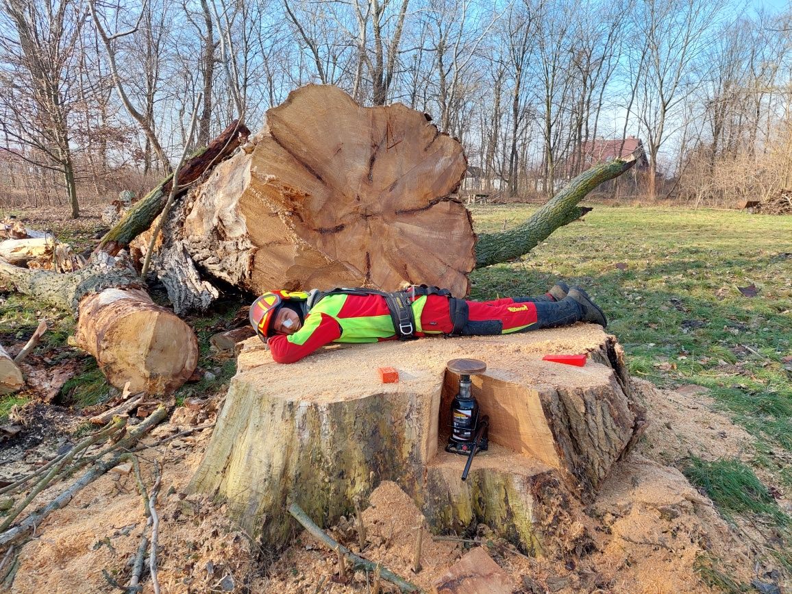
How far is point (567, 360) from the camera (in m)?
2.252
